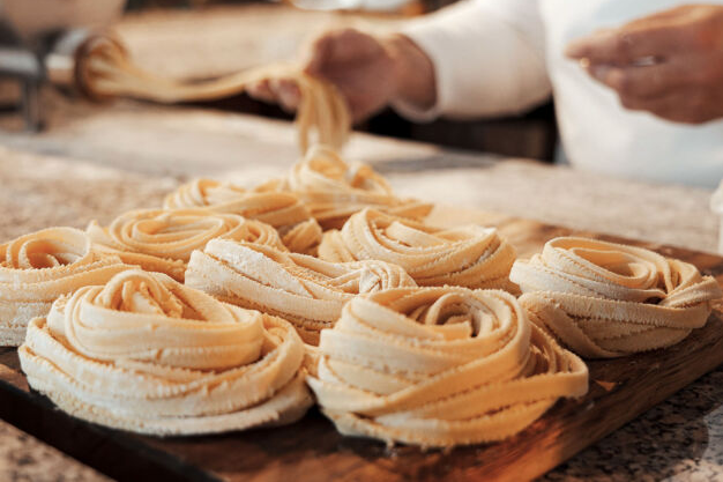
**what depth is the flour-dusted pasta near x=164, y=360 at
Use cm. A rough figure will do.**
Estimated at 51 centimeters.

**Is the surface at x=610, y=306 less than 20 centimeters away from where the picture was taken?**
no

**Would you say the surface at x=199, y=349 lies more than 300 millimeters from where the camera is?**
yes

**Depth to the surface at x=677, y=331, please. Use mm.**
553 millimeters.

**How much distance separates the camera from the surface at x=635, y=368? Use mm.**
541 millimeters, roughly.

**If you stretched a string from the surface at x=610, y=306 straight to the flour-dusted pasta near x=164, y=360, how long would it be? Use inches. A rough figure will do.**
Straight line: 7 inches.

